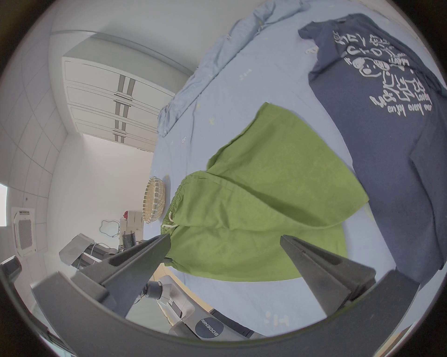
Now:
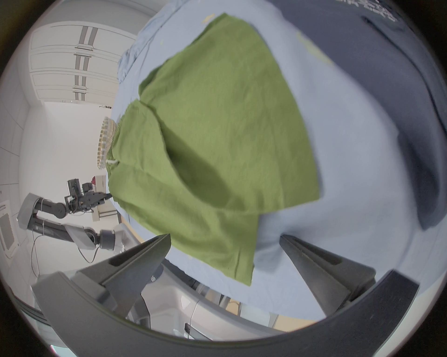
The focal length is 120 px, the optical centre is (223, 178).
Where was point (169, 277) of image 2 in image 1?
[229, 330]
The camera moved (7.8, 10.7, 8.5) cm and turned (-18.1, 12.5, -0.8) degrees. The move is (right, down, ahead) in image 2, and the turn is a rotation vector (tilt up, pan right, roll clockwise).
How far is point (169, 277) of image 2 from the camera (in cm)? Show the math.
In image 1: (229, 330)
Lens distortion: too large to triangulate
Depth ~ 20.7 cm
